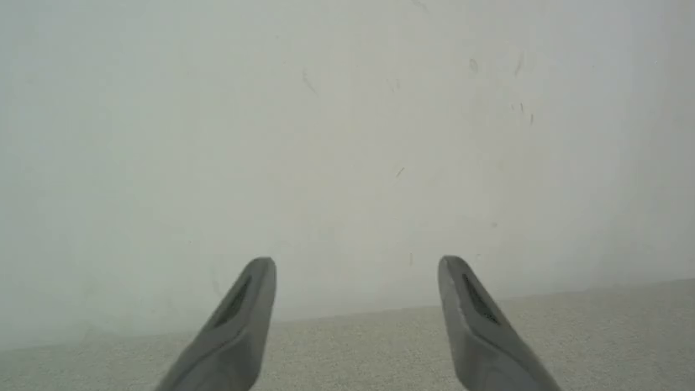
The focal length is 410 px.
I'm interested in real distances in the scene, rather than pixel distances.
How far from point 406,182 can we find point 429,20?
0.202 metres

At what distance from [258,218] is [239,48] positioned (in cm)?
20.4

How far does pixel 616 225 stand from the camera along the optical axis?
664mm

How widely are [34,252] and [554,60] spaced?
686mm

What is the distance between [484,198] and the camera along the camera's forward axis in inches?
23.51

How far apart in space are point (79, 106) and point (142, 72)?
0.075 meters

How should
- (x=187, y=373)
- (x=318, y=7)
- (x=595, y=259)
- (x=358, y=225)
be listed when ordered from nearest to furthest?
(x=187, y=373) → (x=318, y=7) → (x=358, y=225) → (x=595, y=259)

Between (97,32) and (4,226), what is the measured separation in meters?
0.249

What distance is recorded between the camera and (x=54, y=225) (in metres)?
0.493

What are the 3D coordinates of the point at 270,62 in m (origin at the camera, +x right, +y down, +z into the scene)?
(-0.086, -0.146, 0.469)

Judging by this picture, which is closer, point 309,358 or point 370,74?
point 309,358

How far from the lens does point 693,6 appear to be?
0.540 metres

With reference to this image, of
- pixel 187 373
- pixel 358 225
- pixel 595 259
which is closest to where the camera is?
pixel 187 373

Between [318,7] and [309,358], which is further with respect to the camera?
[318,7]

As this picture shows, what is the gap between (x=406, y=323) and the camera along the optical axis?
41.2 centimetres

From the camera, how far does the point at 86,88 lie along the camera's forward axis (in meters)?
0.446

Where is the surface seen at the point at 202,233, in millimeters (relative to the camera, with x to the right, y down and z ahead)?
(-183, 48, 532)

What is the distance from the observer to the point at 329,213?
555 mm

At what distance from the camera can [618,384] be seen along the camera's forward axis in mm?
316

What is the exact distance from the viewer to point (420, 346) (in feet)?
1.226

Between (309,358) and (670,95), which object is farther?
(670,95)

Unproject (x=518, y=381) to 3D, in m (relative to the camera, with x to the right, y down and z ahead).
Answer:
(0.028, 0.031, 0.067)

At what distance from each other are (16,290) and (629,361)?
0.673 meters
